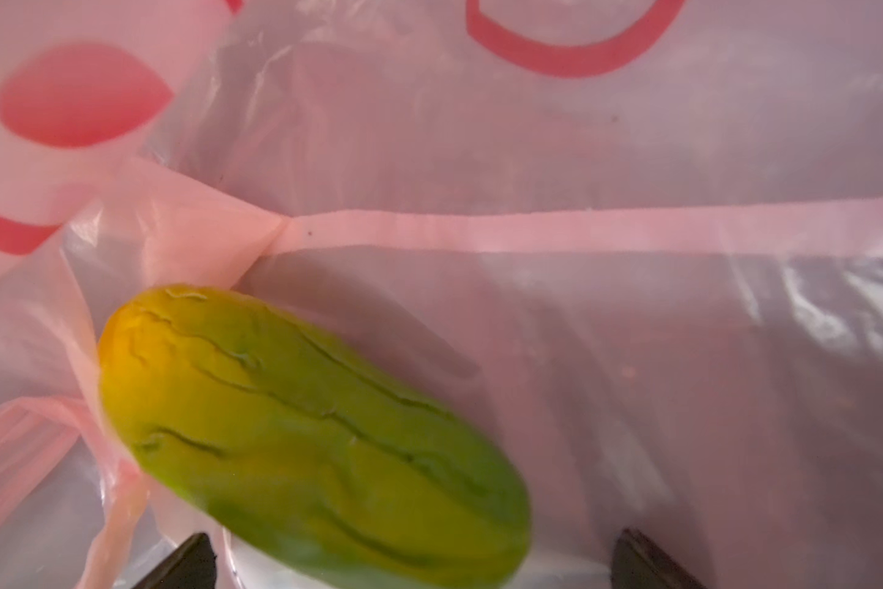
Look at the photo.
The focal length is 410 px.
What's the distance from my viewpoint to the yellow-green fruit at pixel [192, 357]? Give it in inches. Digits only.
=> 3.9
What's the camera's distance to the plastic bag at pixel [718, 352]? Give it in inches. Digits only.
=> 3.5
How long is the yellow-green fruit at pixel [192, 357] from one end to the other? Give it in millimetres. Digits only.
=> 115
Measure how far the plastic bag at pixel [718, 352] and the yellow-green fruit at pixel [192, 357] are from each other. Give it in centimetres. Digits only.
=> 11.9
